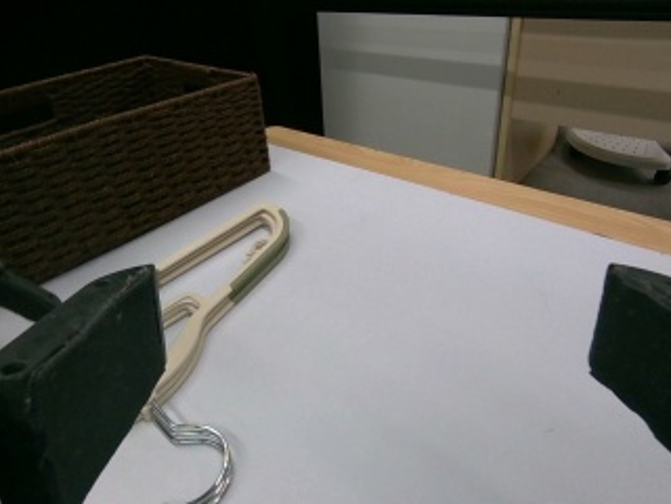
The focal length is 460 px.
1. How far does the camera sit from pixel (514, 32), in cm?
132.9
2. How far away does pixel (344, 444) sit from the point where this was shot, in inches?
10.5
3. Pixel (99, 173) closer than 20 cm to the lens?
Nope
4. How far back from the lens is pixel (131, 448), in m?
0.275
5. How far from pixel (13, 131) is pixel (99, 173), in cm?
27.6
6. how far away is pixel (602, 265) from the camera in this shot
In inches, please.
14.8
